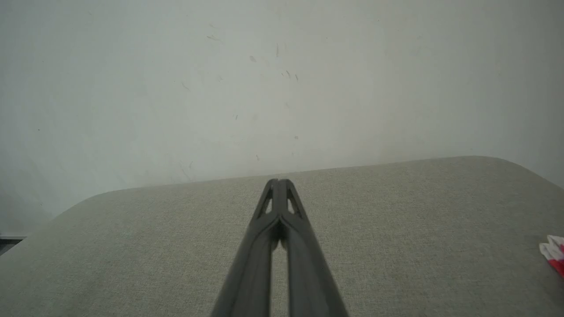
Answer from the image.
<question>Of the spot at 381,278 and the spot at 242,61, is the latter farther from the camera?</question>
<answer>yes</answer>
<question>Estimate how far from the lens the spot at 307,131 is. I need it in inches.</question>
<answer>22.9 in</answer>
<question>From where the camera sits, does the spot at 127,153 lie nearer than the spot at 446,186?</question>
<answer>no</answer>
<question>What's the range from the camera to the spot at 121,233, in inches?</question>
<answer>14.8 in</answer>
